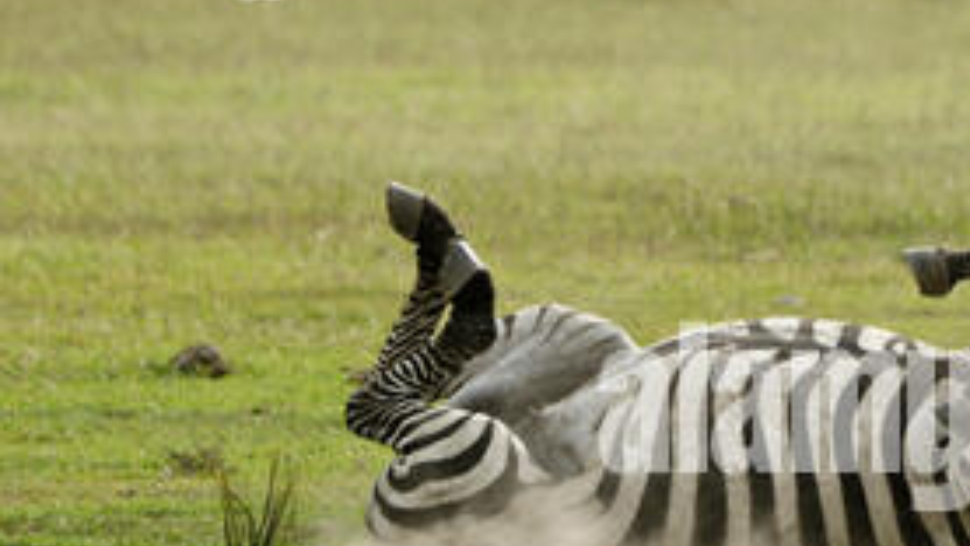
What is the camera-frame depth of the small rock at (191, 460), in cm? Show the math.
Opposite edges: (167, 463), (223, 462)
True size across the line of sight ≈ 27.2 cm
Size in pixels = sqrt((223 - 167)^2 + (463 - 462)^2) = 56 px
Focal length ≈ 5640 px
Distance from the camera = focal length * true size / size in pixels = 5640 * 27.2 / 56 = 2739.4 cm
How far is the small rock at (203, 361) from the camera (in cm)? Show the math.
Opposite edges: (168, 361), (231, 368)
True size across the line of sight ≈ 36.9 cm
Size in pixels = sqrt((231 - 168)^2 + (368 - 361)^2) = 63 px
Distance from the camera = focal length * true size / size in pixels = 5640 * 36.9 / 63 = 3303.4 cm
